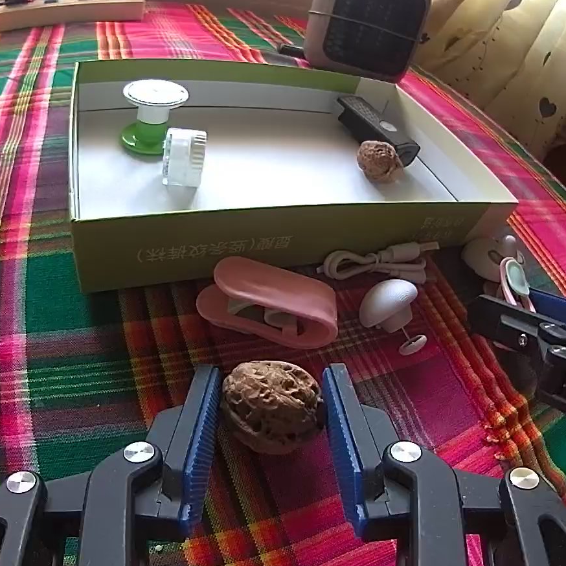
Q: Were the wrist camera rolled upside down about its lens axis, would the white cap located at <182, 145> show up to the left or right of the wrinkled brown walnut located at <272, 408>?
A: left B: right
A: B
Q: Name the side of the wrinkled brown walnut located at <272, 408> where the white cap located at <182, 145> isn't, right or left.
A: right B: left
A: A
